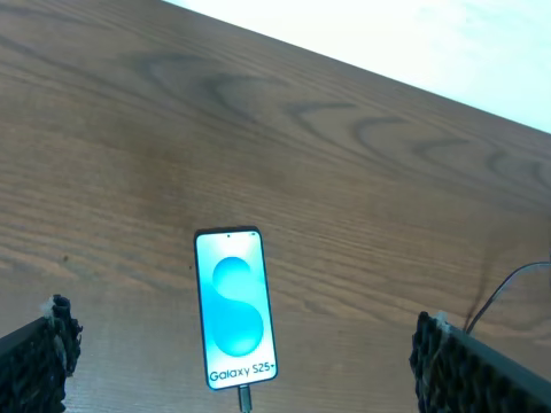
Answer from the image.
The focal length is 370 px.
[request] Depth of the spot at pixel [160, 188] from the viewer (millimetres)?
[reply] 400 millimetres.
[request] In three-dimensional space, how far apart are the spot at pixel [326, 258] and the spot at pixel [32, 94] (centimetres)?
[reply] 37.4 centimetres.
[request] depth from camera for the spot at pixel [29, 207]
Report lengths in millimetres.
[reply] 347 millimetres.
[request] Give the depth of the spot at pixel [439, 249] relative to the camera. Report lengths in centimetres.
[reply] 52.0 centimetres.
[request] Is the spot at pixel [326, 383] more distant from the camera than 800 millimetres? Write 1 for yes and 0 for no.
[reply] 0
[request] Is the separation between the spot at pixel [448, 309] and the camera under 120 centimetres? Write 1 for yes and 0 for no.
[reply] 1
